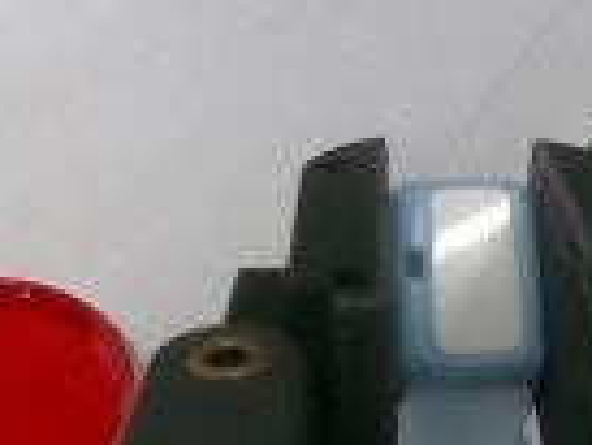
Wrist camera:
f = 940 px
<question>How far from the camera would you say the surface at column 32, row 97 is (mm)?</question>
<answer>318 millimetres.</answer>
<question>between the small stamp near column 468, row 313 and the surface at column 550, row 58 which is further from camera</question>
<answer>The surface at column 550, row 58.</answer>
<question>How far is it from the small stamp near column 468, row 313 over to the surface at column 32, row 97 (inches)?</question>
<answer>9.6 inches.</answer>
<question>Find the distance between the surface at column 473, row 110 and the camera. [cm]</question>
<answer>34.1 centimetres.</answer>
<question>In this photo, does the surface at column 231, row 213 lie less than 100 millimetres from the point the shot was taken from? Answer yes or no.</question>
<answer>No.</answer>
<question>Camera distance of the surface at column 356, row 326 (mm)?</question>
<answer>85 millimetres.</answer>
